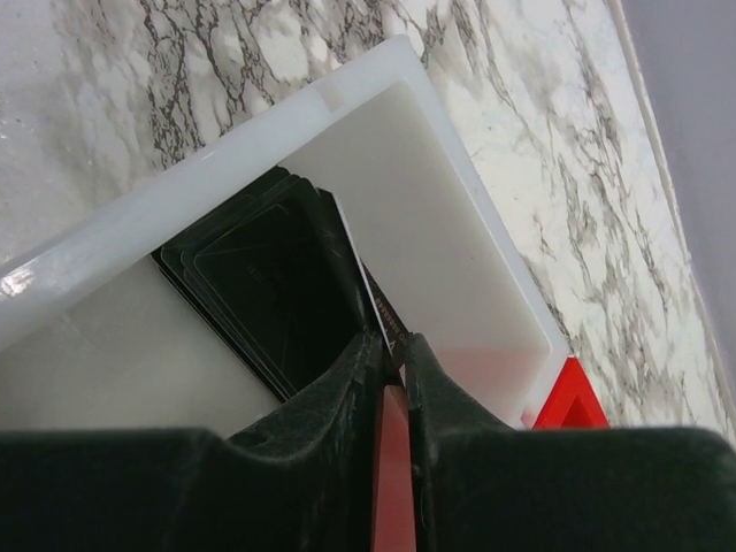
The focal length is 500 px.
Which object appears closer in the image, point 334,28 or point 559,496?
point 559,496

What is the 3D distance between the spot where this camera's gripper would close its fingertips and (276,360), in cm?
4.9

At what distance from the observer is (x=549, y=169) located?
0.322 metres

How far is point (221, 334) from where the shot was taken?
172mm

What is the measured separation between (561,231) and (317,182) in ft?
0.676

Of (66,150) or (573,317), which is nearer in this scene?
(66,150)

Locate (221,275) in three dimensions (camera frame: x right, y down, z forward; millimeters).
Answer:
(-47, 0, 167)

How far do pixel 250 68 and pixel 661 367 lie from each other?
0.398 meters

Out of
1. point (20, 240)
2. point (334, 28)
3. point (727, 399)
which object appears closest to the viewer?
point (20, 240)

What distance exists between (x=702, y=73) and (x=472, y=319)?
40.5 cm

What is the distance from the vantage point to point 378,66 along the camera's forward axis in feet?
0.423

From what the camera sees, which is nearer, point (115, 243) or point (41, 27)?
point (115, 243)

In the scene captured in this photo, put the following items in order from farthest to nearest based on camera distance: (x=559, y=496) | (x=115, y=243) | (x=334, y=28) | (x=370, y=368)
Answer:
(x=334, y=28) → (x=370, y=368) → (x=115, y=243) → (x=559, y=496)

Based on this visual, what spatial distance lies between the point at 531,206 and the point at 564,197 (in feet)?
0.136

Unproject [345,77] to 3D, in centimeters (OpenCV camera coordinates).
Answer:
(-0.5, -4.8, 12.2)

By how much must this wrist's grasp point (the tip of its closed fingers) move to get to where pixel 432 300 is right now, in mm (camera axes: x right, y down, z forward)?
(17, -11, 37)

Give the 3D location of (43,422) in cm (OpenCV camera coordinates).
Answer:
(-8.9, 4.0, 14.4)

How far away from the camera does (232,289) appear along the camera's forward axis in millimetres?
169

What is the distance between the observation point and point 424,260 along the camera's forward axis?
0.175m

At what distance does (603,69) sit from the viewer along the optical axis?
38.9 cm

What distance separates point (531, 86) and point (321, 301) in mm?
227

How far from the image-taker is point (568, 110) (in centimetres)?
34.7

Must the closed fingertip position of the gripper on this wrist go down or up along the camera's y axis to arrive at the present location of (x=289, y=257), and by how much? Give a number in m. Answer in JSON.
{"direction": "up", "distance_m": 0.026}

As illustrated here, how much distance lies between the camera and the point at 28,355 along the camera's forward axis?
0.143 metres

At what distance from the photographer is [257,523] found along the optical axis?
0.048m

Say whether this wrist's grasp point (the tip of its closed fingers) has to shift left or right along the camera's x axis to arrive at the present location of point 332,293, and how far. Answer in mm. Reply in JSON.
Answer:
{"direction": "left", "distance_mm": 20}

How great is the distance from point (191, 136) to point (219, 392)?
8.9 centimetres
